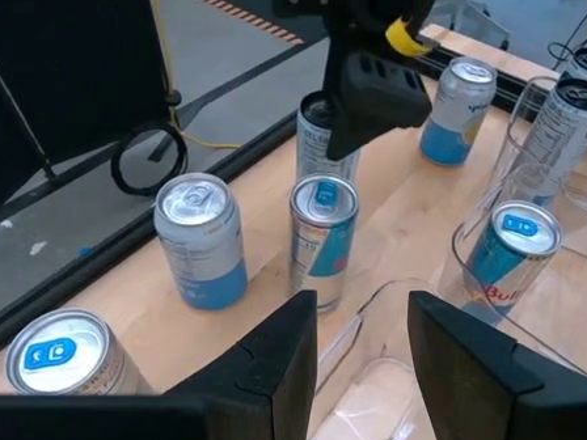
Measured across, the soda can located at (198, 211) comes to 2.4 inches.
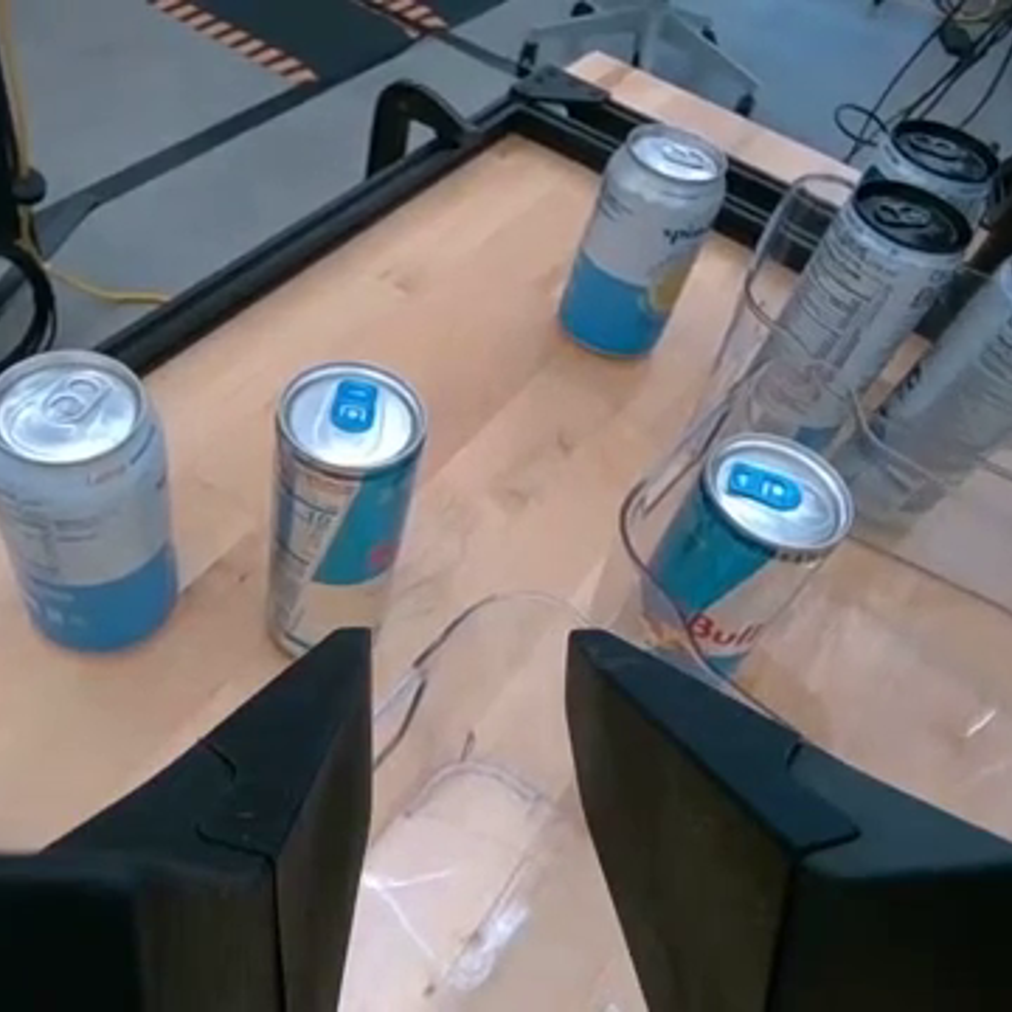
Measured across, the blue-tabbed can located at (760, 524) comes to 1.9 inches.
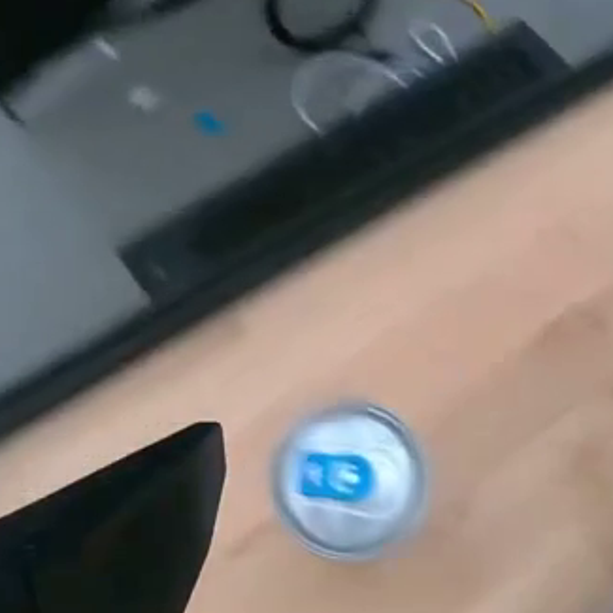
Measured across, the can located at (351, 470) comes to 1.9 inches.
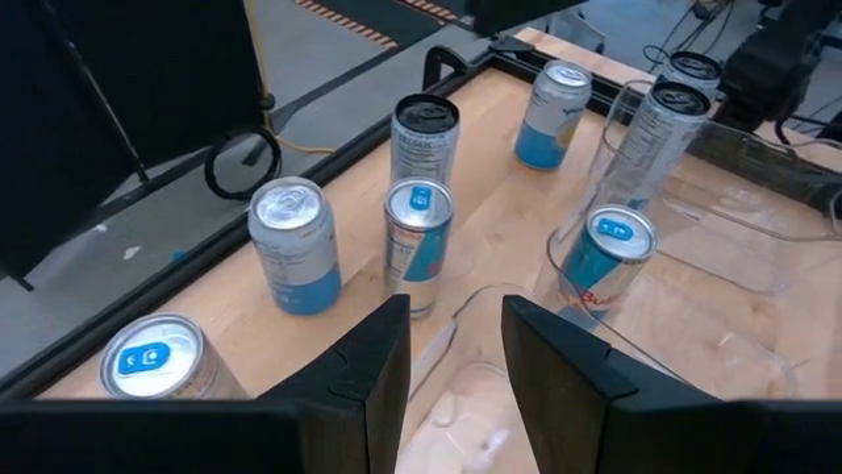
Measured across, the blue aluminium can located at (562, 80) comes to 2.4 inches.
